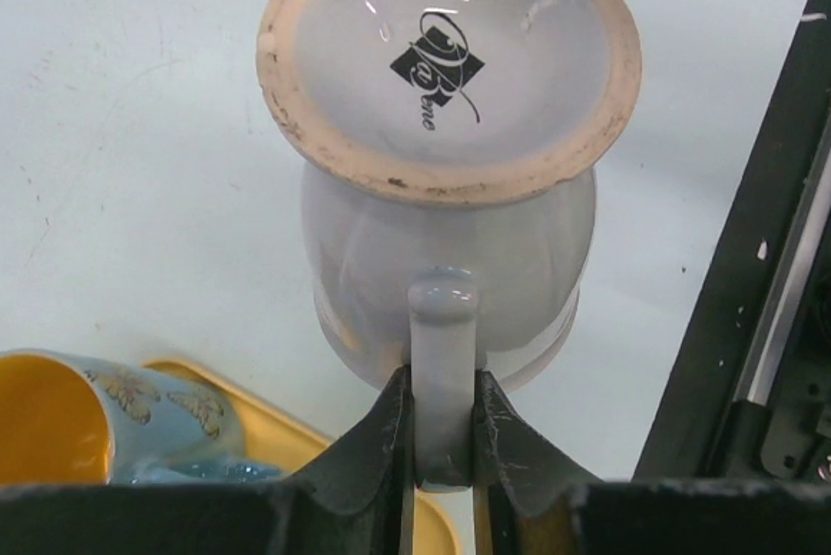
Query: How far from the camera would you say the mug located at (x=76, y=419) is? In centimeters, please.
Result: 27.3
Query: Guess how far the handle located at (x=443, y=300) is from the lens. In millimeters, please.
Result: 112
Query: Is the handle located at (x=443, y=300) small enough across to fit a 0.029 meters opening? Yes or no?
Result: yes
